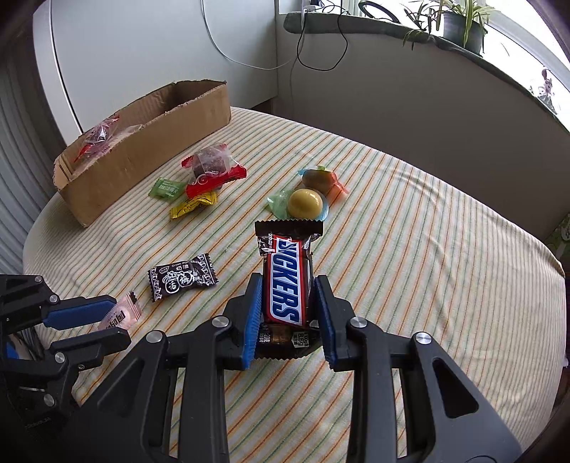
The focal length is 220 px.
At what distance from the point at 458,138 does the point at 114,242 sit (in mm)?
720

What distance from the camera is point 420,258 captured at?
15.5 centimetres

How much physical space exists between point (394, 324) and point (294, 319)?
0.267ft

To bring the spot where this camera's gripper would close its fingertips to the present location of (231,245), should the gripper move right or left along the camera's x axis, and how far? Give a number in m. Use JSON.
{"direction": "left", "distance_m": 0.043}

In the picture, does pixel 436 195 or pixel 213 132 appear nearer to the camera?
pixel 436 195

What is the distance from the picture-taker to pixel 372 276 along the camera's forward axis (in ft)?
0.49

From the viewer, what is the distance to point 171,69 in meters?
0.34

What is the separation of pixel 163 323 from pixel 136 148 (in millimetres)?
181

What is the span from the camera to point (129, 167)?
0.19 meters

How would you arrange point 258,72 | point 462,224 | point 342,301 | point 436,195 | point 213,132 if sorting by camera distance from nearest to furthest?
point 342,301 < point 462,224 < point 436,195 < point 213,132 < point 258,72

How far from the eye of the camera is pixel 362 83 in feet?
1.61

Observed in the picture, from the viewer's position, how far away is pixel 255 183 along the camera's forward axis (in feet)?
0.69

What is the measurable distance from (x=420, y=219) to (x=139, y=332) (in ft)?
0.83

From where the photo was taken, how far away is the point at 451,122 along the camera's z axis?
406 mm

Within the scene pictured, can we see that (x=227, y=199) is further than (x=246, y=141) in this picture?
No

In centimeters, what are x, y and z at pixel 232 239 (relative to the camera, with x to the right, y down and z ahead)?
(-4.3, 1.1, 17.0)

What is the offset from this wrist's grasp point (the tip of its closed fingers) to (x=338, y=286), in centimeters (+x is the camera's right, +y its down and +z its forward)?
(3.5, 0.6, 1.5)

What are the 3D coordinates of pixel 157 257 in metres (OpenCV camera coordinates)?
(-0.105, 0.027, 0.157)

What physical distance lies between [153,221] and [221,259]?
0.284 ft

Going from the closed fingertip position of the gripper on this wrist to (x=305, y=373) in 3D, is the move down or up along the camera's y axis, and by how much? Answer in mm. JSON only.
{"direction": "down", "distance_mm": 51}

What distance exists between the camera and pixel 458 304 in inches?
4.97

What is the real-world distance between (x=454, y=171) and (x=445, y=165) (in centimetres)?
3.1

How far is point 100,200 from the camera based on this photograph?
0.18 m

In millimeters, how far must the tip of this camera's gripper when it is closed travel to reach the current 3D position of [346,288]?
43

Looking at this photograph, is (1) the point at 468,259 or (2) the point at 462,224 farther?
(2) the point at 462,224

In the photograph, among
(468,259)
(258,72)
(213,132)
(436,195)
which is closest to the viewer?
(468,259)

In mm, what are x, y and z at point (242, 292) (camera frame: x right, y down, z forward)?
(-30, 46, 143)
